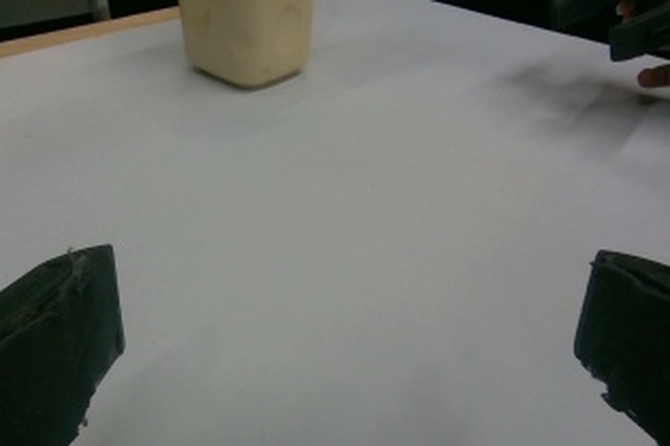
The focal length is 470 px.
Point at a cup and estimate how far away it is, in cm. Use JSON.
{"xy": [246, 33], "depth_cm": 32.7}
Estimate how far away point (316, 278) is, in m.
0.213
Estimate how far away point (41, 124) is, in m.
0.300
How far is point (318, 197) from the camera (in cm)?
26.0
